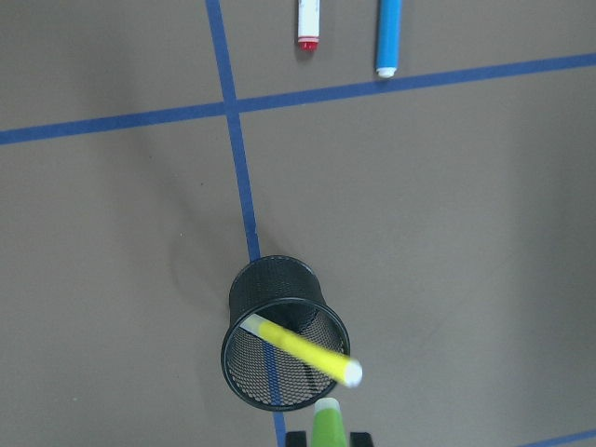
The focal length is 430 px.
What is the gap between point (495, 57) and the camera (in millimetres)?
355

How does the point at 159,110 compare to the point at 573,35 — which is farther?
the point at 573,35

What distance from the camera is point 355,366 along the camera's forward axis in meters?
0.28

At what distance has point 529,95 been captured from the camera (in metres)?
0.37

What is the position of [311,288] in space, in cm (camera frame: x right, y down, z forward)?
(1.1, 4.9, 33.9)

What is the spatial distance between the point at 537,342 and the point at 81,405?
1.456 feet

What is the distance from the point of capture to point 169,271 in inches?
14.56

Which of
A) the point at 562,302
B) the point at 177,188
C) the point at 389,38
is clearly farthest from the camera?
the point at 562,302

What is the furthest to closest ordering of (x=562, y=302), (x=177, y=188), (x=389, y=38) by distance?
(x=562, y=302) → (x=177, y=188) → (x=389, y=38)

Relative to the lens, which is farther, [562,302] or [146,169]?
[562,302]

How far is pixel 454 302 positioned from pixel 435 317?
0.02 metres

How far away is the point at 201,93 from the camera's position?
0.34 metres

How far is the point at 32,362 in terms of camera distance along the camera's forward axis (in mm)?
376

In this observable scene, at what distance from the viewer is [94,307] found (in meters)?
0.37

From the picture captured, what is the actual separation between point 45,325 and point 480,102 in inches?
16.38

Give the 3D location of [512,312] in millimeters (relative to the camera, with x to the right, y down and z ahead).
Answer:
(210, 85, 422)

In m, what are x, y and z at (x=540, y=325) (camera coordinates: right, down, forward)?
(0.242, 0.100, 0.430)

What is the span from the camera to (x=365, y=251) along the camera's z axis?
387mm

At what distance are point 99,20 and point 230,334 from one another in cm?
24.5

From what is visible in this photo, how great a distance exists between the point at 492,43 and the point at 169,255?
1.048 ft

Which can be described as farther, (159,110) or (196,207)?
(196,207)

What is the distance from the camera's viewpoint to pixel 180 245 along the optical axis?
14.37 inches

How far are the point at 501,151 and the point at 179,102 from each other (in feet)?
0.90
